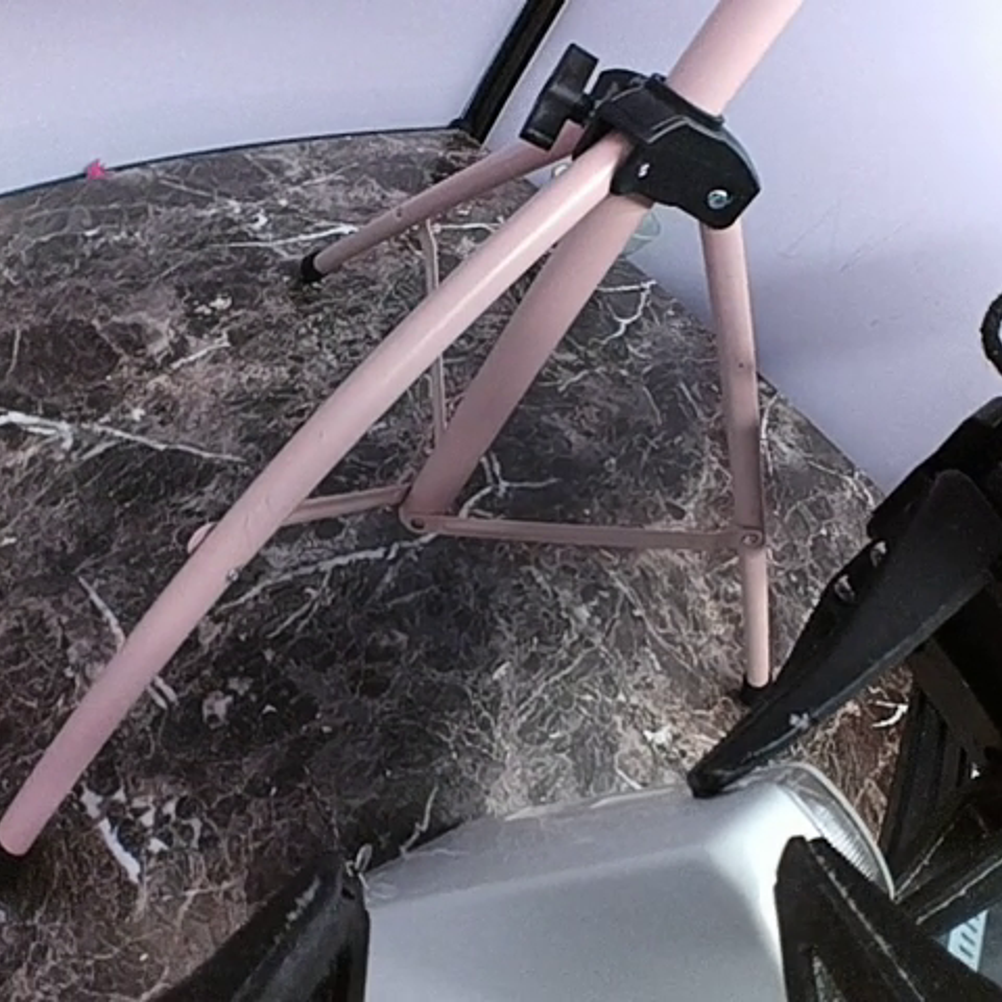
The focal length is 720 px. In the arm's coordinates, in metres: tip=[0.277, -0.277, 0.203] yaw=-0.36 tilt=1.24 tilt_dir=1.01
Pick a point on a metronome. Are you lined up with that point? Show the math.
Metronome: pixel (600, 877)
Spot straight below the gripper: (437, 934)
Gap right in the image ≈ 0.016 m
Gap up in the image ≈ 0.007 m
Image right, in the arm's axes = (cos(yaw), sin(yaw)) = (cos(-0.36), sin(-0.36)) = (0.936, -0.352)
Image up, in the arm's axes = (-sin(yaw), cos(yaw)) = (0.352, 0.936)
Move = gap right × image right + gap up × image up = 0.016 × (0.936, -0.352) + 0.007 × (0.352, 0.936) = (0.017, 0.001) m
New position = tip + move = (0.277, -0.277) + (0.017, 0.001) = (0.294, -0.276) m
Length of the move = √(0.017² + 0.001²) = 0.017 m
Lined up (within 0.02 m)? 0.017 < 0.02, so yes
